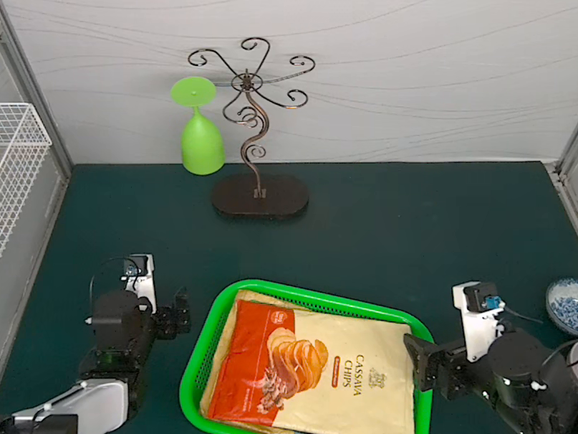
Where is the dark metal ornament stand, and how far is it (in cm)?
(237, 196), 117.1 cm
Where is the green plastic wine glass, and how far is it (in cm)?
(201, 158), 98.7 cm
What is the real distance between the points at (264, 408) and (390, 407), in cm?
18.6
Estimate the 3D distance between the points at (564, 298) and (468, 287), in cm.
46.4
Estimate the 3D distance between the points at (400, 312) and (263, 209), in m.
0.398
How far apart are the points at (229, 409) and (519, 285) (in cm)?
57.6
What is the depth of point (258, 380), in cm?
77.7
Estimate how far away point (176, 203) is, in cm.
118.2
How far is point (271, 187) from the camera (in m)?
1.175
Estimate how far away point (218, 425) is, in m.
0.774
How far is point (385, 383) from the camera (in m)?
0.796
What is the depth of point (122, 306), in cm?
70.6
